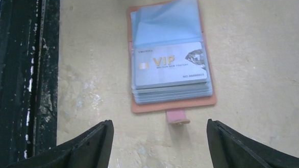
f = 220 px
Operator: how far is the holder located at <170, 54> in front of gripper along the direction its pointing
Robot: Around 132 mm forward.
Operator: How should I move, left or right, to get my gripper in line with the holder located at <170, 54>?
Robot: Pretty sure it's right.
